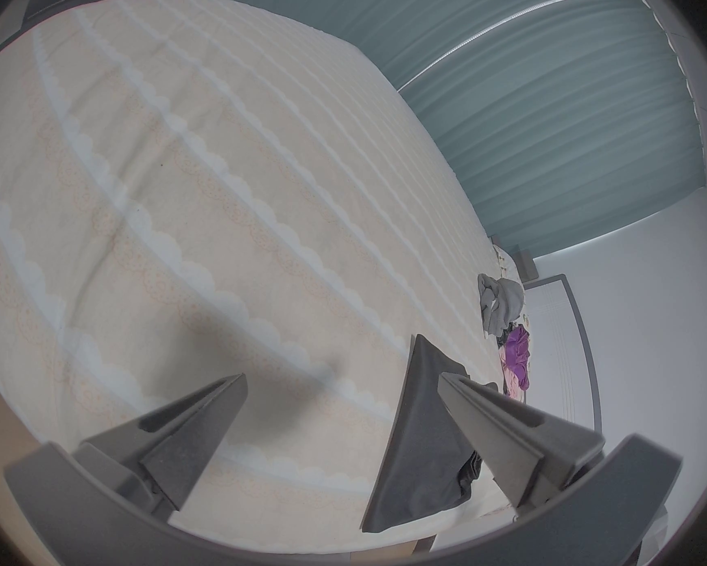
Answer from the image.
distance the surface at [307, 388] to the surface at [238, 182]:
6.8 inches
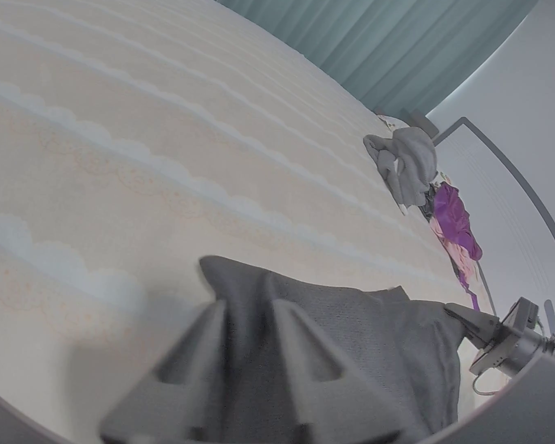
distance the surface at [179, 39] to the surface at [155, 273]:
12.6 inches
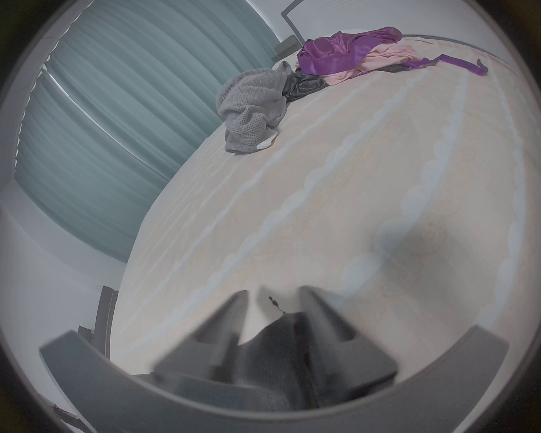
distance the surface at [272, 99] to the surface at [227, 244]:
11.5 inches
